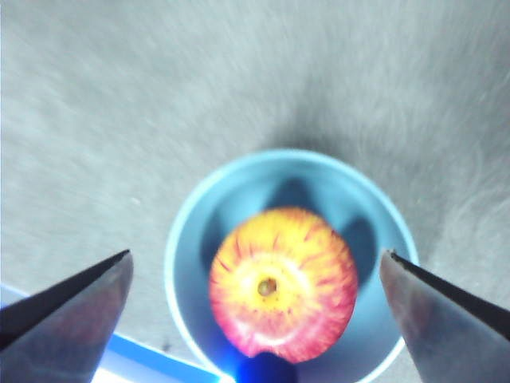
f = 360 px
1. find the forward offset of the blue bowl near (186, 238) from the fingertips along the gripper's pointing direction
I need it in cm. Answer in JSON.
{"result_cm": 5.1}
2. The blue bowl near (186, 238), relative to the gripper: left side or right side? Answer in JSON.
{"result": "left"}
